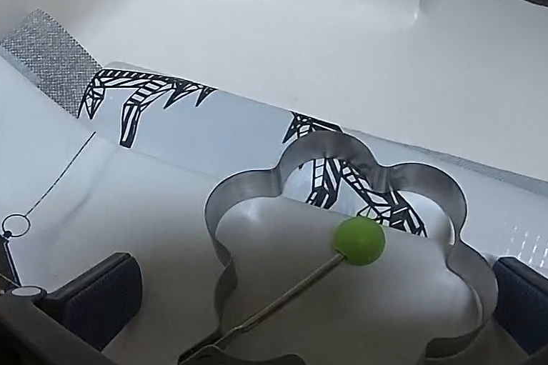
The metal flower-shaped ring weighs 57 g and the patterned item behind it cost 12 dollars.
**Question:** Please report the distance between the lens and the green ball at (359,241). I need it in metres. Roughly is fine.
**Answer:** Roughly 0.15 m

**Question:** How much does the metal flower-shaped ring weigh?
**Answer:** 57 g

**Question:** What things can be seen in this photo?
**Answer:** A metal flower-shaped ring, a green ball on a metal rod, a pale item with black line patterns, a strip of grey woven material and dark gripper parts.

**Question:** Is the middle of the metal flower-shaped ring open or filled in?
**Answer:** The middle of the ring is open, so you can see through it.

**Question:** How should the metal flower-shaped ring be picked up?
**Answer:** Grip its thin wall gently, without bending it.

